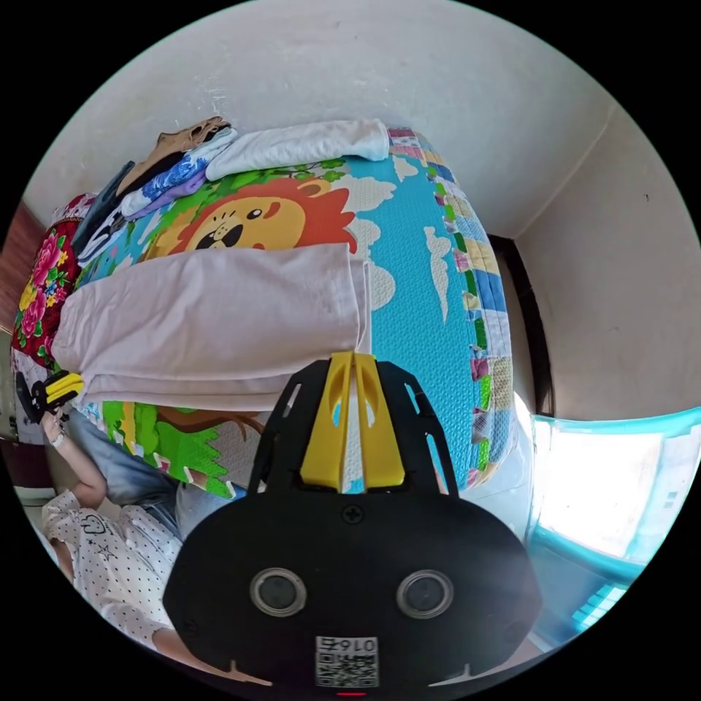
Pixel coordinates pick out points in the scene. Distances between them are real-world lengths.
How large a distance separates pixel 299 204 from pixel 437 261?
1.101 feet

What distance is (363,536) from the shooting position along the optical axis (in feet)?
0.132

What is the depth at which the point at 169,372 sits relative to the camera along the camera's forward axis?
0.953ft

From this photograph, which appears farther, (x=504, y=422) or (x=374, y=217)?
(x=374, y=217)

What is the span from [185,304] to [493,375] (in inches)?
23.65

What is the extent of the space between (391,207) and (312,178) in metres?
0.246

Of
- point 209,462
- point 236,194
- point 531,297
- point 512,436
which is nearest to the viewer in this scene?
point 209,462

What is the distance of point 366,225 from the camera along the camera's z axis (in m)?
0.366

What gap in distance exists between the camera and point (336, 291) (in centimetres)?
32.5

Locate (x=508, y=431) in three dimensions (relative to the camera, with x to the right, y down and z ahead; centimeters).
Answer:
(27.9, 13.3, 29.5)

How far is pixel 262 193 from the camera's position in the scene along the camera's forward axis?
1.354 feet

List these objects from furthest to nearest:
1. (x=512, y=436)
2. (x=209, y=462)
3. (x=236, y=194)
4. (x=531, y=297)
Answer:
(x=531, y=297)
(x=236, y=194)
(x=512, y=436)
(x=209, y=462)

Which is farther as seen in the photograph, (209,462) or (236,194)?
(236,194)

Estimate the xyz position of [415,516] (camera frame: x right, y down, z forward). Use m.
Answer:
(0.016, 0.043, 0.044)

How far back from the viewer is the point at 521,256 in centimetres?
117.8

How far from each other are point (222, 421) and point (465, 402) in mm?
390

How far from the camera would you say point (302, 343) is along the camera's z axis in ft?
0.997

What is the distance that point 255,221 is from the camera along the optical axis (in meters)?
0.382

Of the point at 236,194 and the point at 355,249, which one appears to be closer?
the point at 355,249

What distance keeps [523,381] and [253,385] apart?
5.223ft

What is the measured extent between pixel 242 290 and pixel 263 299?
0.160 feet

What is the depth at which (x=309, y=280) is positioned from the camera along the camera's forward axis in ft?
1.067

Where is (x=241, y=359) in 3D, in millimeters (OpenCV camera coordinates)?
(-180, 3, 301)
